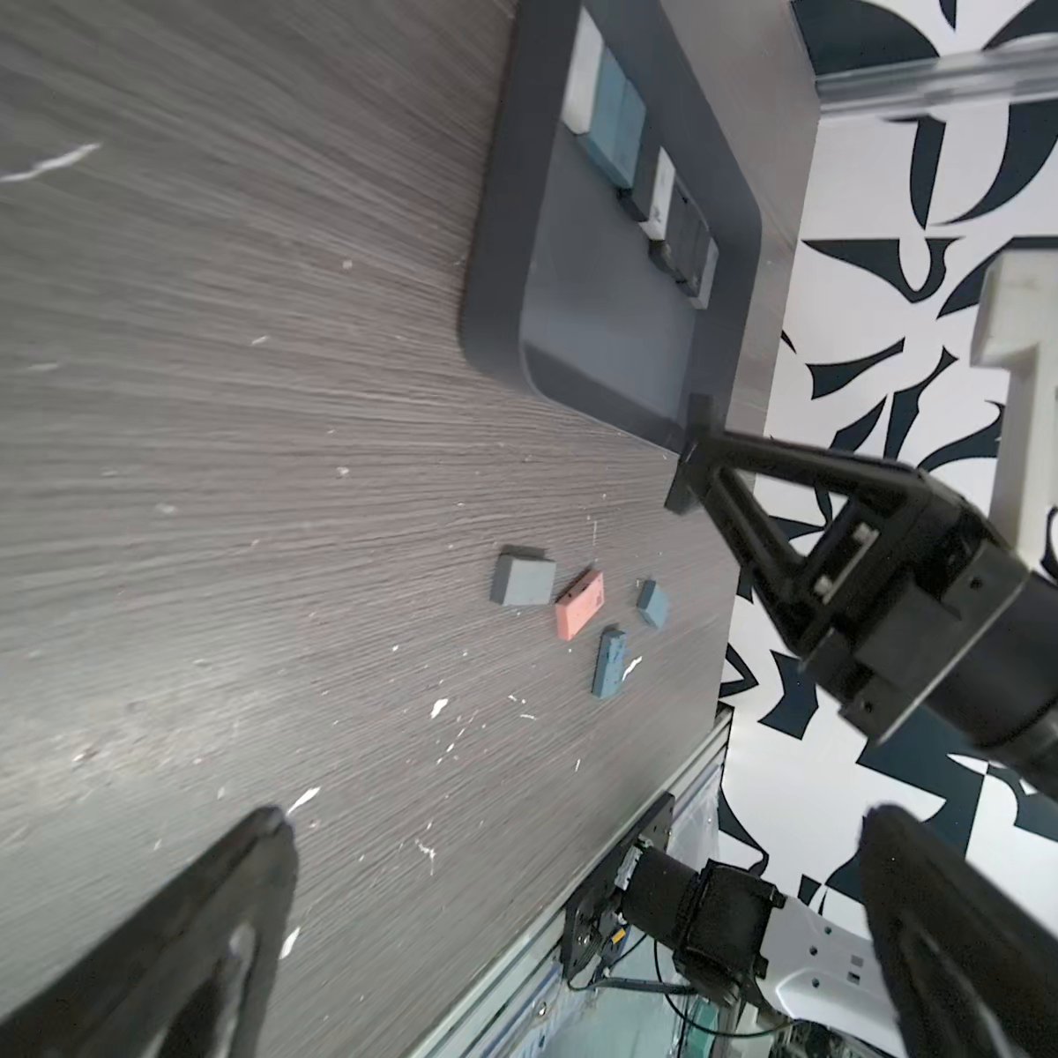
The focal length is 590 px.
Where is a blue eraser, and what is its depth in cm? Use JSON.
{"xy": [612, 644], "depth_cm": 44.4}
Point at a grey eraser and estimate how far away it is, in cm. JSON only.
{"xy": [524, 582], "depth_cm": 33.0}
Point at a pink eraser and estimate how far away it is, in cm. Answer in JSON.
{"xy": [582, 600], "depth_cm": 39.1}
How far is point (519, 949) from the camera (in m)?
0.423
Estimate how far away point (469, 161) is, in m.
0.251
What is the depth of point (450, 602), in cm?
29.5
